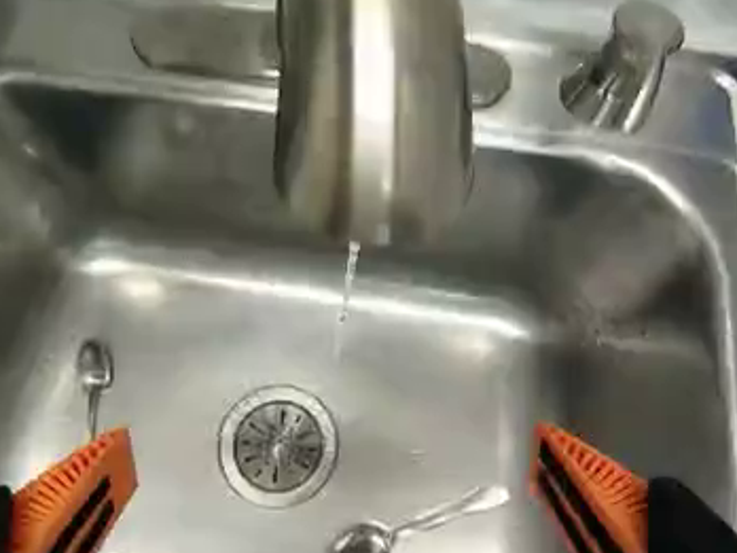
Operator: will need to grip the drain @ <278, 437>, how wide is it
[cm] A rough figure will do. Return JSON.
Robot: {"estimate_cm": 11}
